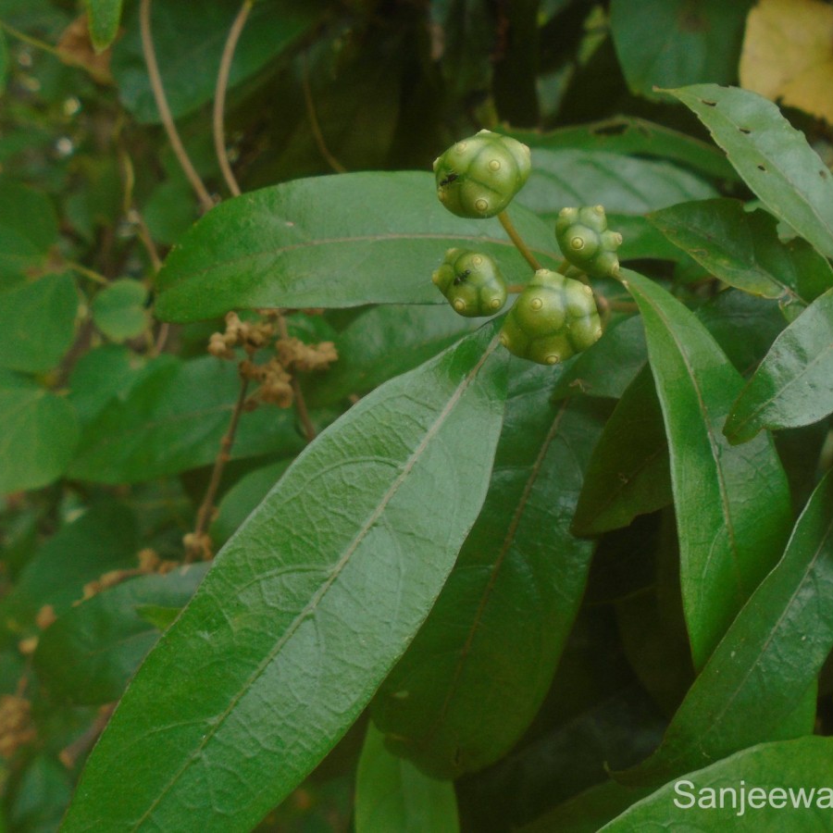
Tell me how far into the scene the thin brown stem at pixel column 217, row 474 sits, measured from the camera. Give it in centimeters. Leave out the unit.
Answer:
17.5
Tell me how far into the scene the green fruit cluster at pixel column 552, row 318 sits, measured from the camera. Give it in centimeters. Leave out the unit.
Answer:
11.5
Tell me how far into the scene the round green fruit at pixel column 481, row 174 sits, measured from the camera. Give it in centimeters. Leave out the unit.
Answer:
11.4
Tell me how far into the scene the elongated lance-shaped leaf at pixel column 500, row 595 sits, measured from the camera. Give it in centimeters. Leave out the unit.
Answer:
13.1
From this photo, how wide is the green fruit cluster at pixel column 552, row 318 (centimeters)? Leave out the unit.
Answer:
1.1
